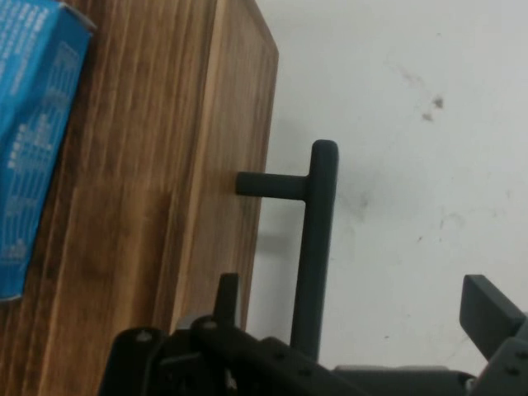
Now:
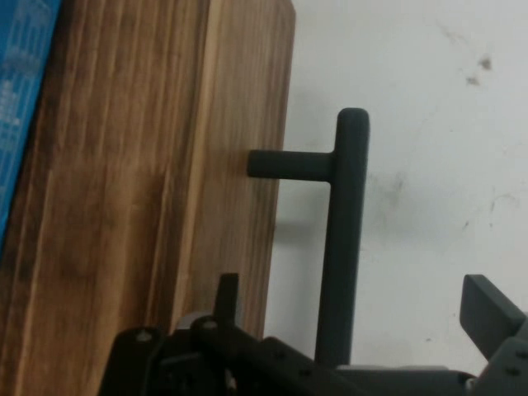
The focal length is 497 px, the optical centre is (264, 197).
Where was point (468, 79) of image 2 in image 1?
[423, 115]
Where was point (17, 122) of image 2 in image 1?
[50, 147]
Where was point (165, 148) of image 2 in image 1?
[172, 171]
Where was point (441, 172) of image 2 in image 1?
[400, 193]
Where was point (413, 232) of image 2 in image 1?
[375, 244]
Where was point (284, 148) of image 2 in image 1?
[266, 169]
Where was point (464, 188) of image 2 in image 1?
[418, 208]
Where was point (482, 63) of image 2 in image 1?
[435, 102]
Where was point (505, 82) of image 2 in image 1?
[453, 118]
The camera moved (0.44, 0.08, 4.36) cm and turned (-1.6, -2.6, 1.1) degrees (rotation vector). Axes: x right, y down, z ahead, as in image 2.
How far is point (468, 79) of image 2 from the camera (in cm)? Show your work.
Match in image 1: (423, 115)
Lens distortion: small
With the camera's turn undone = (423, 115) rotated by (1.6, 2.6, -1.1) degrees = (447, 96)
Parallax in x = 447 - 468 = -21 px
Pixels from centre = 447 - 264 = 183 px
Depth = (focal length · move right - pixels from centre · move ahead) / parallax = (497 · 0.44 - 183 · 4.36) / (-21) = (218.68 - 797.88) / (-21) = -579.2 / (-21) = 27.6 cm
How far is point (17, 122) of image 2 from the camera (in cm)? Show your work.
Match in image 1: (50, 147)
Lens distortion: small
With the camera's turn undone = (50, 147) rotated by (1.6, 2.6, -1.1) degrees = (75, 138)
Parallax in x = 75 - 17 = 58 px
Pixels from centre = 75 - 264 = -189 px
Depth = (focal length · move right - pixels from centre · move ahead) / parallax = (497 · 0.44 - (-189) · 4.36) / 58 = (218.68 - (-824.04)) / 58 = 1042.72 / 58 = 18.0 cm
